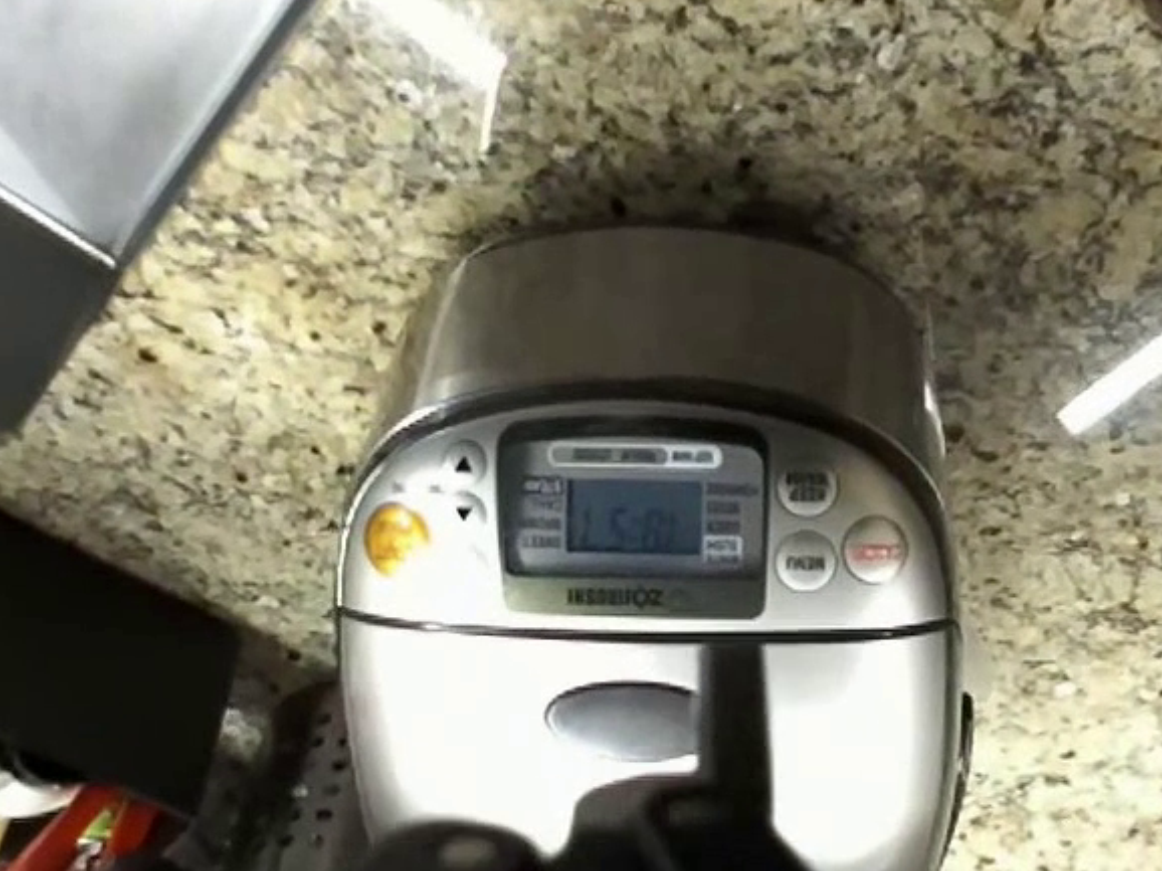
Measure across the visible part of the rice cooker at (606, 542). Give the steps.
True size ≈ 20.2 cm
Edge pixels: (353, 500), (956, 601)
Size in pixels = √((956 - 353)² + (601 - 500)²) = 611 px
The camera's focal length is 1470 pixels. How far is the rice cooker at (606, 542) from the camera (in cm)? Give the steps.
Distance = focal length · true size / size in pixels = 1470 · 20.2 / 611 = 48.6 cm
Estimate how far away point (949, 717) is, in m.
0.531
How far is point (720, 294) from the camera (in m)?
0.505
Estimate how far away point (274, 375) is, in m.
0.639
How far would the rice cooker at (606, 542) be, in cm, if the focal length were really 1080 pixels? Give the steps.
Distance = focal length · true size / size in pixels = 1080 · 20.2 / 611 = 35.7 cm
